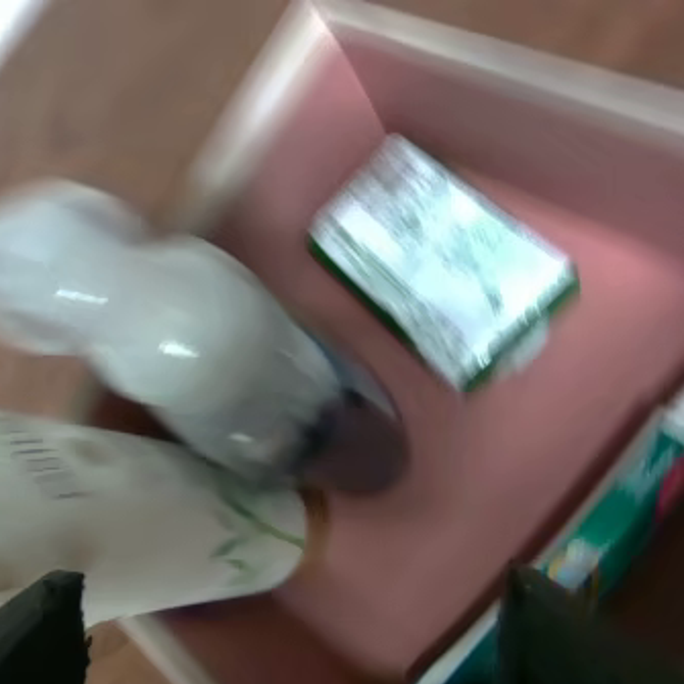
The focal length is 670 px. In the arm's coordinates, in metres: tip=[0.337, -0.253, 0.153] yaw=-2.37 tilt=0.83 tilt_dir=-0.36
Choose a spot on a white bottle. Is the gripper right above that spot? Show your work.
White bottle: at (47, 264)
Going straight down, the gripper lands at: (464, 578)
Offset right in the image: about -0.050 m
Offset up in the image: about 0.061 m
Image right, in the arm's axes = (cos(yaw), sin(yaw)) = (cos(-2.37), sin(-2.37)) = (-0.717, -0.697)
Image up, in the arm's axes = (-sin(yaw), cos(yaw)) = (0.697, -0.717)
Move = offset right * image right + offset up * image up = -0.050 * (-0.717, -0.697) + 0.061 * (0.697, -0.717) = (0.078, -0.009) m
Target = tip + move = (0.337, -0.253) + (0.078, -0.009) = (0.415, -0.262) m
Distance to move = sqrt(0.078^2 + (-0.009)^2) = 0.079 m
Lined up (within 0.02 m)? 0.079 >= 0.02, so no
